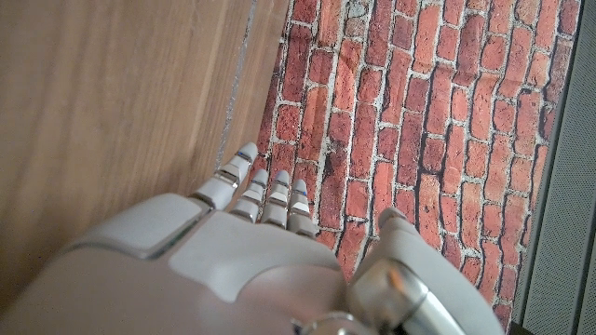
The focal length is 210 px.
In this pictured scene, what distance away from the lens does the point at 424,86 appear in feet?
1.870

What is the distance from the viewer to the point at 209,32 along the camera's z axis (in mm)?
172

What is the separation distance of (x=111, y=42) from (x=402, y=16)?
2.253 ft

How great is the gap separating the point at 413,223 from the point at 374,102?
314 mm

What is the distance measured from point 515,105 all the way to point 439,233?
415 mm

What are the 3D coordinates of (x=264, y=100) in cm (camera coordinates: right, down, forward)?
(-8.8, -15.9, 48.2)

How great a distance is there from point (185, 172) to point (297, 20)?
0.510 meters

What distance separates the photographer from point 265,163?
20.66 inches

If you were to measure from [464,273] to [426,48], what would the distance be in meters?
0.572

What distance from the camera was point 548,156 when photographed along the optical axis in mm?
616

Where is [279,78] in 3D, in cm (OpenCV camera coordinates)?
(-5.6, -22.7, 52.8)

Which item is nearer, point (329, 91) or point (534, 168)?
point (329, 91)

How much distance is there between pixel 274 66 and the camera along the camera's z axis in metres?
0.513

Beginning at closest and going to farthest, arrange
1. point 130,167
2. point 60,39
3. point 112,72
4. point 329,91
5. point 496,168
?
point 60,39
point 112,72
point 130,167
point 329,91
point 496,168

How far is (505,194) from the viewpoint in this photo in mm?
591

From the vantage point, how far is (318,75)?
1.758ft

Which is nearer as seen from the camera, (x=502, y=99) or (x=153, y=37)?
(x=153, y=37)

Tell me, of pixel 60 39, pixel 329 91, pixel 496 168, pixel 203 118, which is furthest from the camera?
pixel 496 168

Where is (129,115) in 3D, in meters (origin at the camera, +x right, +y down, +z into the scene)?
(-0.091, -0.029, 0.110)

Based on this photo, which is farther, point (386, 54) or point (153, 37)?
point (386, 54)

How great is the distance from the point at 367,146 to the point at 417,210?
20.9 centimetres

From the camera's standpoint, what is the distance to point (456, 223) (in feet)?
1.862

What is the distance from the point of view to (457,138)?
1.904 feet
